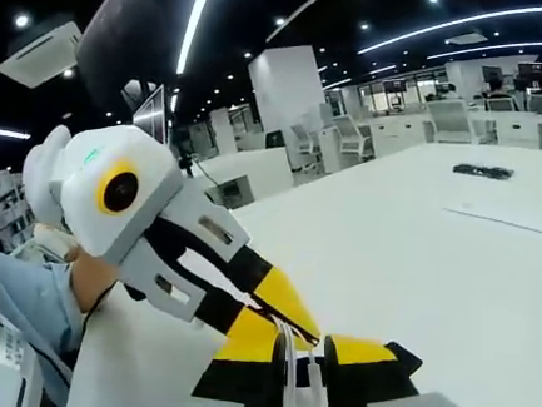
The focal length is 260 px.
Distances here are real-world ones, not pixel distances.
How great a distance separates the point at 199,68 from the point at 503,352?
6116mm

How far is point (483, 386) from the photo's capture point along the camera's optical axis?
0.277 feet

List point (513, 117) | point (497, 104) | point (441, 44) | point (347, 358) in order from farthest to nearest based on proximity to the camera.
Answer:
point (441, 44) > point (497, 104) > point (513, 117) > point (347, 358)

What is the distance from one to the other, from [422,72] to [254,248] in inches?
254.41

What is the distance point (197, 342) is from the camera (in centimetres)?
21.0

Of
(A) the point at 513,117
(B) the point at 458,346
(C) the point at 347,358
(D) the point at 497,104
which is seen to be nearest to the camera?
(C) the point at 347,358

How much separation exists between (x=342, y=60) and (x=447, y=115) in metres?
4.249

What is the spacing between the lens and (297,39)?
471.9 centimetres

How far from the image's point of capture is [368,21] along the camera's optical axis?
13.122 feet

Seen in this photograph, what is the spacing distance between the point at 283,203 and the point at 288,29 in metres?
5.040

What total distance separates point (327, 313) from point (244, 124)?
609.4 centimetres

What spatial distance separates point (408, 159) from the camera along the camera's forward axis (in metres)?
0.637

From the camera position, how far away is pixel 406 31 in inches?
165.89

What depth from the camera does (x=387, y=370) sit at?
0.237 ft

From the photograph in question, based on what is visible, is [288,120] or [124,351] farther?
[288,120]

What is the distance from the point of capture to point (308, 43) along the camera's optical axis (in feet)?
16.075

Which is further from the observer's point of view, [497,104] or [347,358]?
[497,104]

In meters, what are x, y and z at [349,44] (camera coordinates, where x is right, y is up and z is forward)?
(1.623, 3.605, 4.944)

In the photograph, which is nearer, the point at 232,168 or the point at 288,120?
the point at 232,168

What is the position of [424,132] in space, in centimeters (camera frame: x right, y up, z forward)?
(159.7, 79.3, 238.2)

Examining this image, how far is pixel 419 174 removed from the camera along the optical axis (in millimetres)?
488

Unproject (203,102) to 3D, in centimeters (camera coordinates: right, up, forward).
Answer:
(-171.2, 250.2, 605.6)

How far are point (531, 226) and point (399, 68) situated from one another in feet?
20.917
